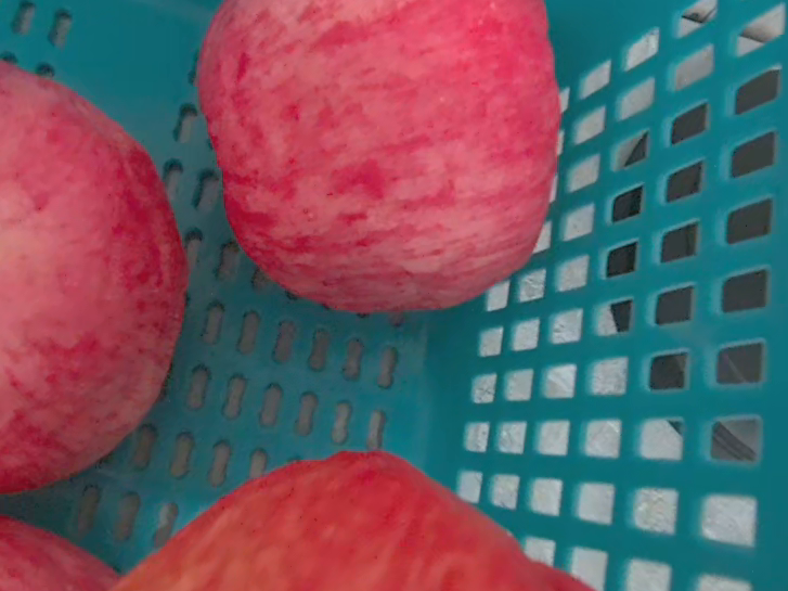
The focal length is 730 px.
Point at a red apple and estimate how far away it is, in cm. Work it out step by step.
Location: (379, 63)
Edge pixels: (213, 145), (556, 84)
Size in pixels = √((556 − 213)² + (145 − 84)²) = 348 px
True size ≈ 6.2 cm
Distance from the camera = focal length × true size / size in pixels = 730 × 6.2 / 348 = 13.0 cm
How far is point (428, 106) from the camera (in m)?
0.12
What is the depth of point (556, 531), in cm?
13.5
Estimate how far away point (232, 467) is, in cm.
16.8
